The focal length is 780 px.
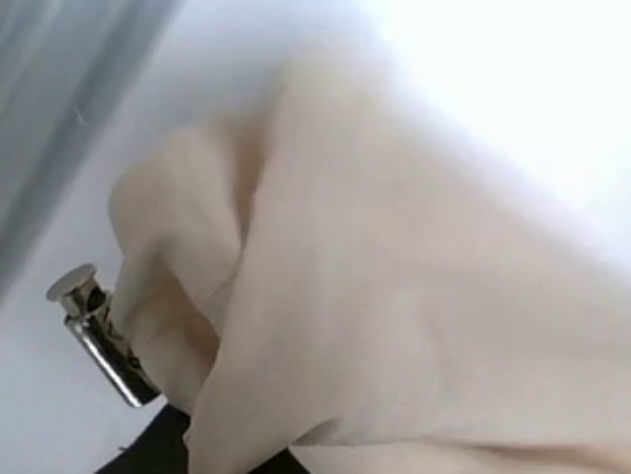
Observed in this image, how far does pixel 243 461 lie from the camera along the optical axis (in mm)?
100

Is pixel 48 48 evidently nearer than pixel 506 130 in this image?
No

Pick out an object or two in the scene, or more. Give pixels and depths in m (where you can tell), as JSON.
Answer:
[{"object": "trousers", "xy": [466, 349]}, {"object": "rail", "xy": [26, 128], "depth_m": 0.316}]

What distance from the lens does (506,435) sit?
0.232 metres

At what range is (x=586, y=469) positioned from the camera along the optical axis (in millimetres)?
246

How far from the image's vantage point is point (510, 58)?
27.3 centimetres

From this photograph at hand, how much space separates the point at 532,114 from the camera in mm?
278

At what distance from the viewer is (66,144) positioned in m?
0.300

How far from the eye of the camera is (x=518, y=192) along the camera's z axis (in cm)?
28.4

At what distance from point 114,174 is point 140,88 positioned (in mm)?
33

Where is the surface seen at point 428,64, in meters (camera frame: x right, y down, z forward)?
(0.038, -0.057, 0.274)

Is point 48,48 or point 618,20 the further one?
point 48,48

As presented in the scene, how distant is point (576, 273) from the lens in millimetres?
282

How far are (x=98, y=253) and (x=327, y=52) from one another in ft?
0.374

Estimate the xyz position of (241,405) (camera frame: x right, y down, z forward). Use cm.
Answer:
(-1.2, 2.8, 12.8)

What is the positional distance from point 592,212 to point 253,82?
5.06 inches
